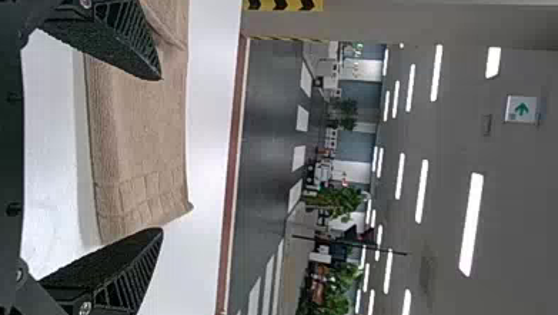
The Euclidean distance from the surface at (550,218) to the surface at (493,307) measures 127cm.
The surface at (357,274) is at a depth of 1185cm.
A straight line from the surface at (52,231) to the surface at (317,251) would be 1255cm long.
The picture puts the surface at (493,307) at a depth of 314cm.
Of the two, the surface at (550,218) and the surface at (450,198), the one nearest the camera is the surface at (550,218).
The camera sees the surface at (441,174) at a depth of 518cm.
